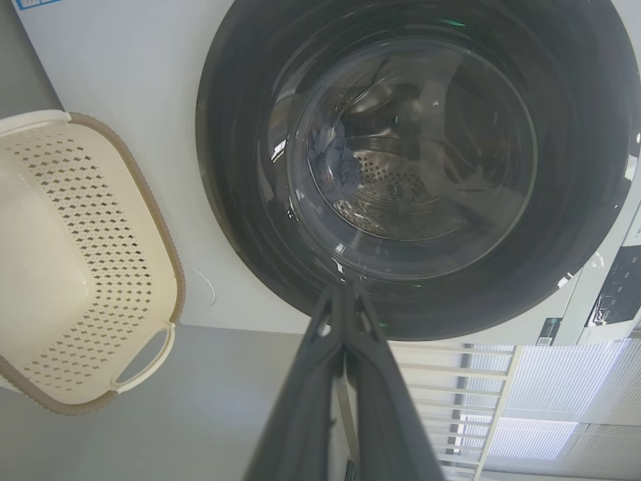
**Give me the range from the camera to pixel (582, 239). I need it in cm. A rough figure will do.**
33 cm.

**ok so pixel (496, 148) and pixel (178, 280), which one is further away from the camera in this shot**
Pixel (178, 280).

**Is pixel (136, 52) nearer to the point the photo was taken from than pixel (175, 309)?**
Yes.

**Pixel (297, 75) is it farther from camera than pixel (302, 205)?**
No.

